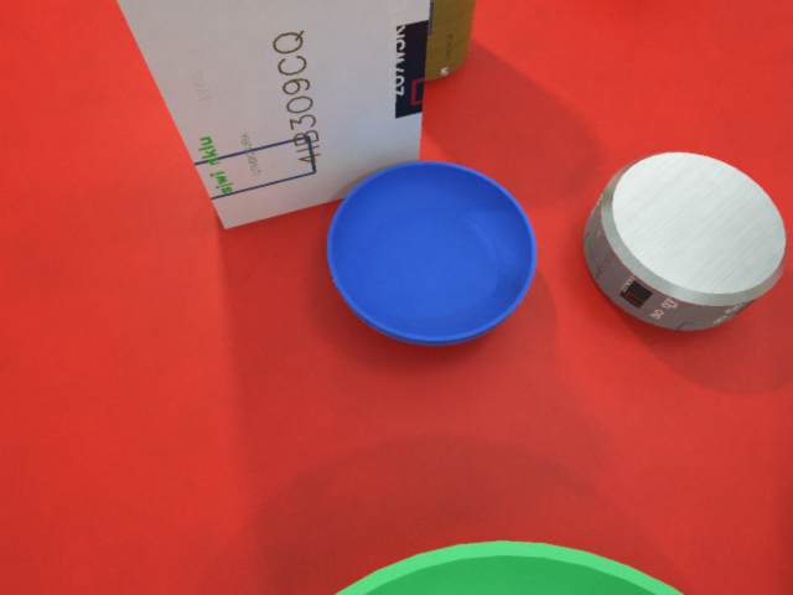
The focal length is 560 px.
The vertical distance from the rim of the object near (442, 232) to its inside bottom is 1.9 cm.
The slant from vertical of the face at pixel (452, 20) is 0 deg.
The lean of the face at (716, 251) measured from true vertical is 90 deg.
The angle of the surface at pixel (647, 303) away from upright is 0 deg.
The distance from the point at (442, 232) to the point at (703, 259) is 11.9 cm.
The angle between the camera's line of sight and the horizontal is 64 deg.
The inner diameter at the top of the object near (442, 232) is 9.3 cm.
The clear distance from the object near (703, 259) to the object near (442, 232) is 3.1 cm.
